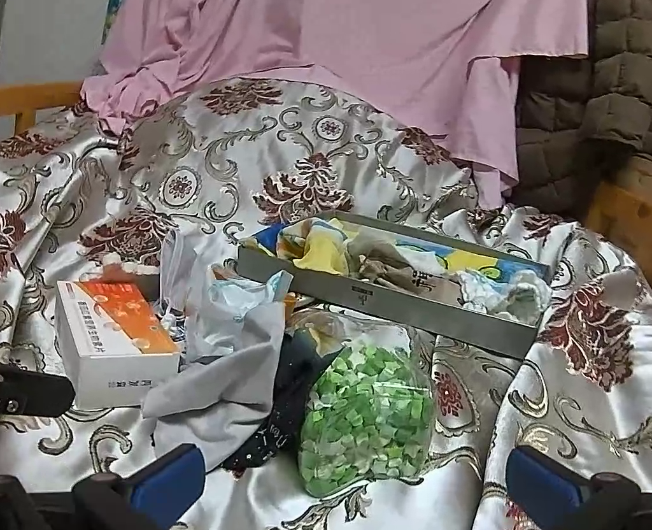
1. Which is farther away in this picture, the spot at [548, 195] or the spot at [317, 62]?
the spot at [317, 62]
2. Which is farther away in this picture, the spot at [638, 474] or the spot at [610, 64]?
the spot at [610, 64]
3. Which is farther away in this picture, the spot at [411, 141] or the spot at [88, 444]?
the spot at [411, 141]
